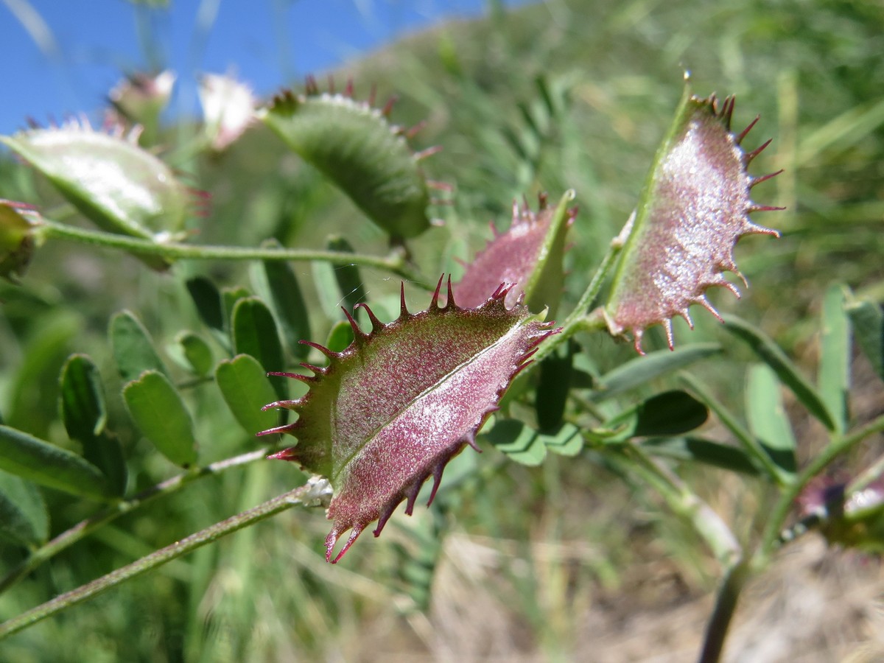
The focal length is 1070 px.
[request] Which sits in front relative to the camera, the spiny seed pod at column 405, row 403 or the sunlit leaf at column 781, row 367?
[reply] The spiny seed pod
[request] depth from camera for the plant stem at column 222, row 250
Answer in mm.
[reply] 74 mm
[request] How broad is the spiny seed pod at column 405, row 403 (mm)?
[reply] 9 mm
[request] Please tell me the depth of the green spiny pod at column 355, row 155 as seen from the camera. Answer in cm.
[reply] 7.7 cm
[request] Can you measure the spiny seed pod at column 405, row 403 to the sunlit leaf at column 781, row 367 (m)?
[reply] 0.036 m
